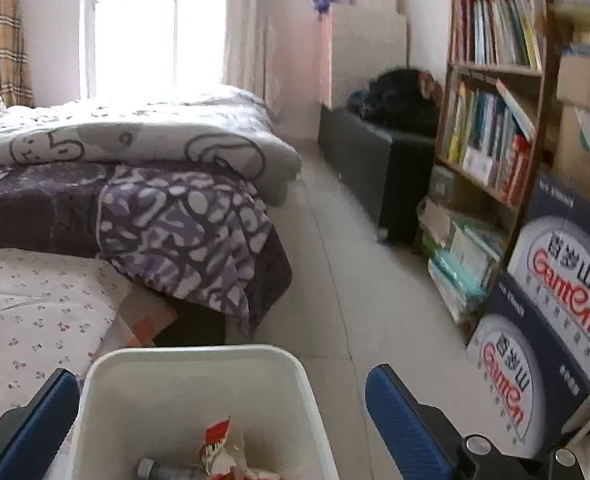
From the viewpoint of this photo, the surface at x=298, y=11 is 2133 millimeters away.
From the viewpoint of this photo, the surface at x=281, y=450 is 376 millimeters away.
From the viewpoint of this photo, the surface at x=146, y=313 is 573 millimeters away.
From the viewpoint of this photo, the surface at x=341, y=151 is 1842 millimeters away.
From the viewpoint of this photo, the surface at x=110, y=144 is 623 millimeters away.
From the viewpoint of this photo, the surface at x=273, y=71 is 2281 millimeters away.
